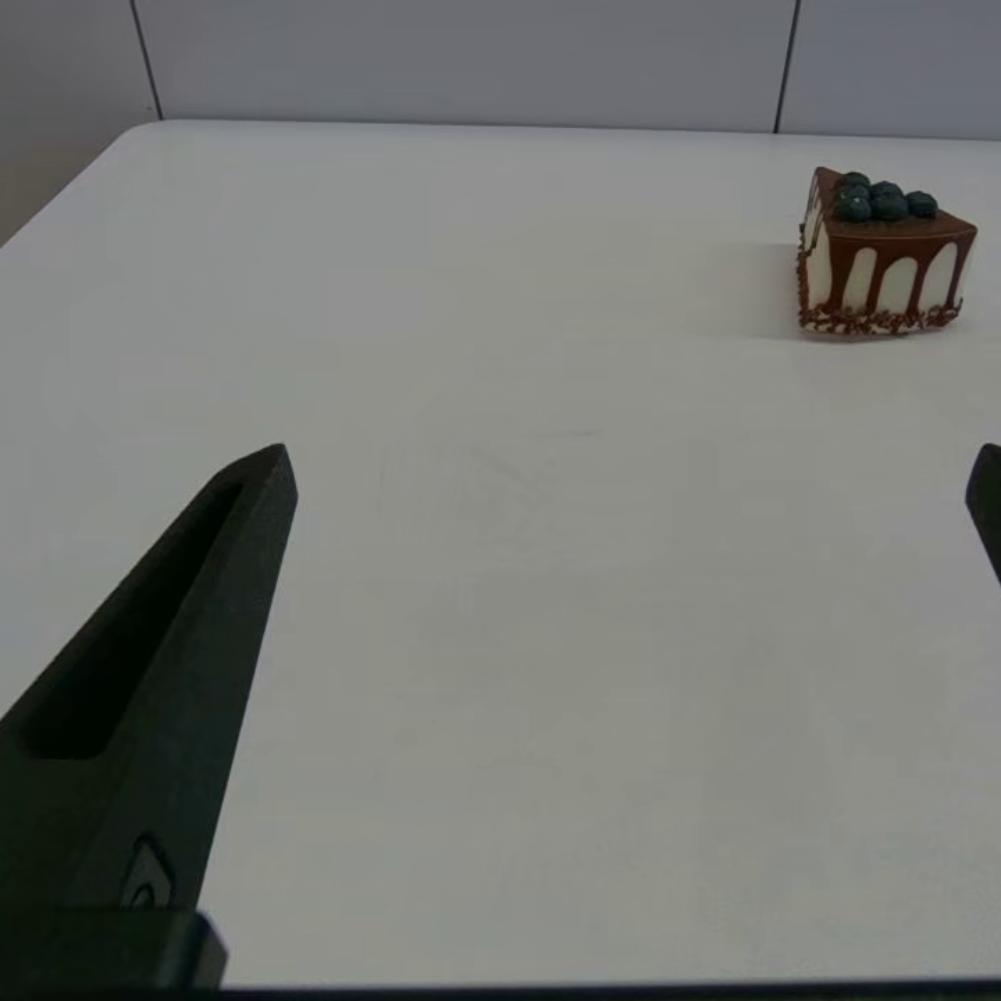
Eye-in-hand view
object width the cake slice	2.7 in
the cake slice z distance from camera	14.2 in
